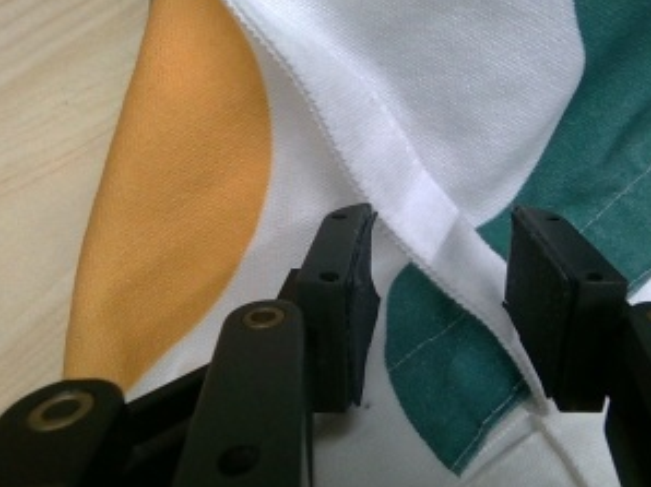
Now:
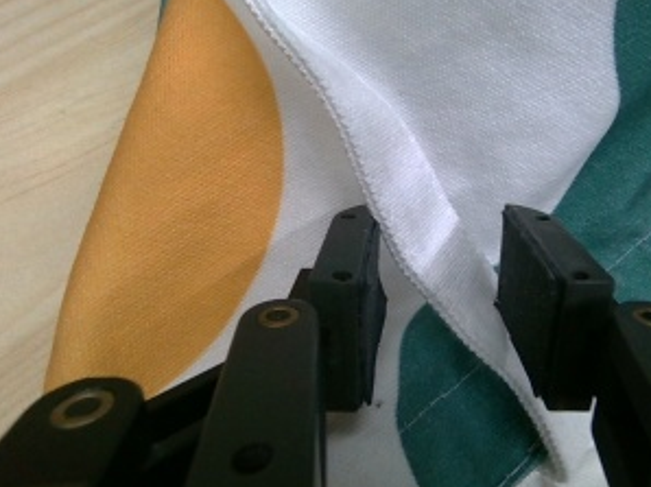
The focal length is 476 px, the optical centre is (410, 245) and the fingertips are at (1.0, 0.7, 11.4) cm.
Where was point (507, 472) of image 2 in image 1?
[493, 408]
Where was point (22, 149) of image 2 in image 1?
[32, 140]
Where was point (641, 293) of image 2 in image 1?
[620, 245]
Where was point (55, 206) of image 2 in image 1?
[66, 191]
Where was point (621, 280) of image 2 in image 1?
[602, 233]
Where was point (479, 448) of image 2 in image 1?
[465, 386]
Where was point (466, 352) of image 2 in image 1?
[452, 303]
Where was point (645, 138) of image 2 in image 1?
[615, 93]
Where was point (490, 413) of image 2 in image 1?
[476, 356]
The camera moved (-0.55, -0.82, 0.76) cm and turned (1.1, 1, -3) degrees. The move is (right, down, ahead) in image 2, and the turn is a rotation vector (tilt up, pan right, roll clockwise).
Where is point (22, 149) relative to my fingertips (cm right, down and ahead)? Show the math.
Same point in image 1: (32, 140)
Lens distortion: small
With the camera's turn undone = (32, 140) rotated by (-1.1, -1, 3) degrees = (26, 128)
Disparity in y = 128 − 149 = -21 px
Pixels from centre = 128 − 245 = -117 px
Depth = (focal length × move down − pixels from centre × move ahead) ÷ disparity = (476 × (-0.82) − (-117) × 0.76) ÷ (-21) = (-390.32 − (-88.92)) ÷ (-21) = -301.4 ÷ (-21) = 14.4 cm
Right of the camera = (x − centre x) × depth ÷ focal length = (22 − 410) × 14.4 ÷ 476 = -11.7 cm
Down from the camera = (y − centre y) × depth ÷ focal length = (149 − 245) × 14.4 ÷ 476 = -2.9 cm
From the fingertips = (right, down, depth) − fingertips = (-11.7, -2.9, 14.4) − (1.0, 0.7, 11.4) = (-12.7, -3.6, 3.0) cm
Between the fingers? no
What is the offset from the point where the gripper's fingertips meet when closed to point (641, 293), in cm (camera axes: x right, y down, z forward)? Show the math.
Same point in image 1: (620, 245)
Lens distortion: small
With the camera's turn undone = (620, 245) rotated by (-1.1, -1, 3) degrees = (610, 265)
Disparity in x = 610 − 641 = -31 px
Pixels from centre = 610 − 410 = 200 px
Depth = (focal length × move right − pixels from centre × move ahead) ÷ disparity = (476 × (-0.55) − 200 × 0.76) ÷ (-31) = (-261.8 − 152) ÷ (-31) = -413.8 ÷ (-31) = 13.3 cm
Right of the camera = (x − centre x) × depth ÷ focal length = (641 − 410) × 13.3 ÷ 476 = 6.5 cm
Down from the camera = (y − centre y) × depth ÷ focal length = (293 − 245) × 13.3 ÷ 476 = 1.3 cm
From the fingertips = (right, down, depth) − fingertips = (6.5, 1.3, 13.3) − (1.0, 0.7, 11.4) = (5.5, 0.6, 1.9) cm
Between the fingers? no
